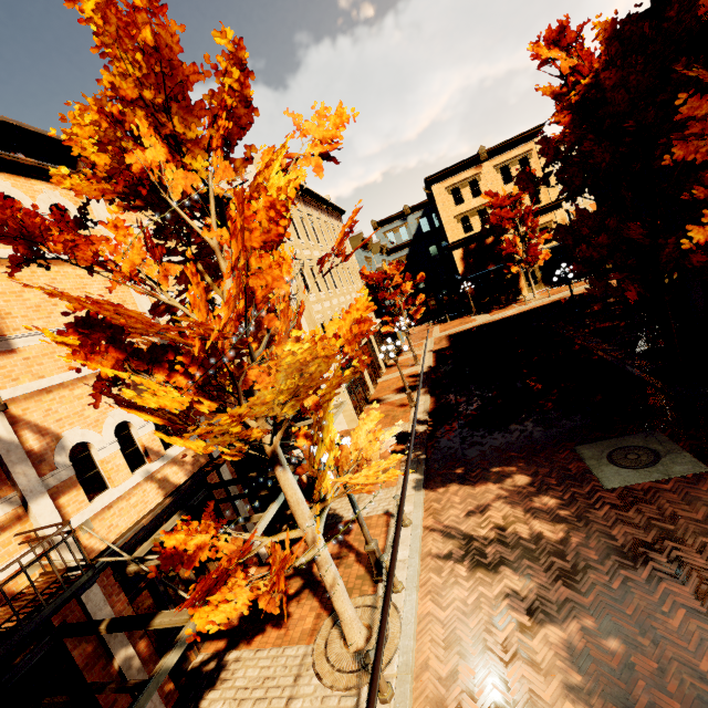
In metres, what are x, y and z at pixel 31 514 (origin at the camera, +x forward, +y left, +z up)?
(5.76, 5.25, -2.62)

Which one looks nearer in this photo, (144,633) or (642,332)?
(144,633)

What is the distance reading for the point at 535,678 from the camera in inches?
208

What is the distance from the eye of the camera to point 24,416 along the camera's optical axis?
616 cm

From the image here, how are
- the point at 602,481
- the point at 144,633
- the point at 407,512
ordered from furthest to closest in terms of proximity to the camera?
the point at 407,512 > the point at 602,481 > the point at 144,633

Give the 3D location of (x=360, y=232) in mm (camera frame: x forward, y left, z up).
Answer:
(30703, -528, 10506)

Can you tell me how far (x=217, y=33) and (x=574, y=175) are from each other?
11659 mm

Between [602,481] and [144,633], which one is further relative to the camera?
[602,481]

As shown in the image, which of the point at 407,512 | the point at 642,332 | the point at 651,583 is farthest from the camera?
the point at 642,332

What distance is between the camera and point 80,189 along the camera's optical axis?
5.02m

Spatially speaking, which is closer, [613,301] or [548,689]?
[548,689]

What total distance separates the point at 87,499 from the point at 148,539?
1633 millimetres

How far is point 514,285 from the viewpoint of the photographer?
37.4 meters

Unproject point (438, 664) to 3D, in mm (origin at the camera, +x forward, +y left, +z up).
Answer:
(5969, -1427, -5232)

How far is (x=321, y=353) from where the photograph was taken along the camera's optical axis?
4207mm

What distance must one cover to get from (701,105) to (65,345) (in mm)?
9244

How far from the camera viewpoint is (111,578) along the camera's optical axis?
260 inches

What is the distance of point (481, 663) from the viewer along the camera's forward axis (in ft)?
18.8

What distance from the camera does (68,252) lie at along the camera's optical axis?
4.29m

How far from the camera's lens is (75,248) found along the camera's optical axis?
428cm

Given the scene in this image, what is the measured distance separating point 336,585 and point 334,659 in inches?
58.0

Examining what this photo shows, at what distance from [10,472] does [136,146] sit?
542 centimetres

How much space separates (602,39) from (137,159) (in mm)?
10775
